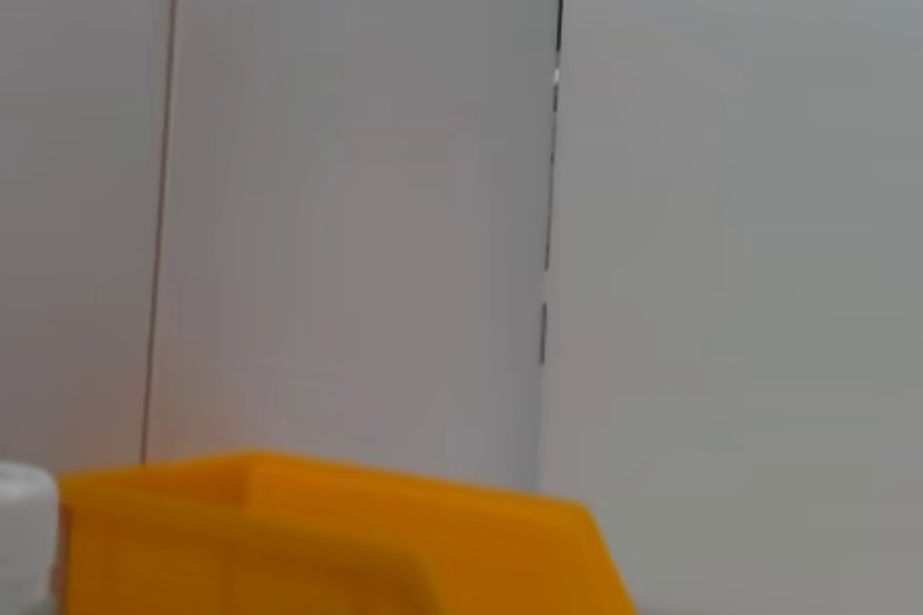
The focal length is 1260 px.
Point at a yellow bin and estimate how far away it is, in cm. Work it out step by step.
Position in the image: (194, 547)
Edge pixels: (67, 572), (616, 572)
Span in the image = 616 - 67 = 549 px
Actual span: about 22.6 cm
Depth = focal length * actual span / span in the image = 1260 * 22.6 / 549 = 51.9 cm
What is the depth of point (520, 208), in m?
0.875
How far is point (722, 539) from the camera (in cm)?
82.4
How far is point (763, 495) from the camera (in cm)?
81.2
